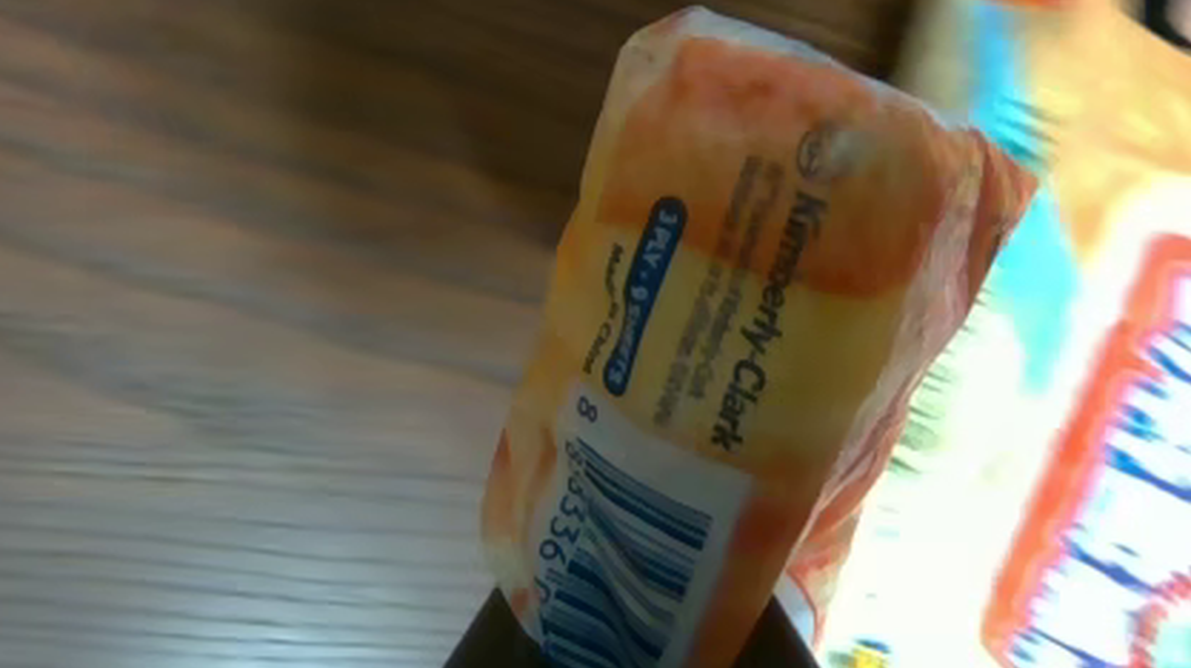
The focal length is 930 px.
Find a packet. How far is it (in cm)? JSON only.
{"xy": [795, 218], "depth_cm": 6.5}
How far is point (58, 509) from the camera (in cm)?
14.9
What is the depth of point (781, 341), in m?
0.066
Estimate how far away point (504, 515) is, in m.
0.080
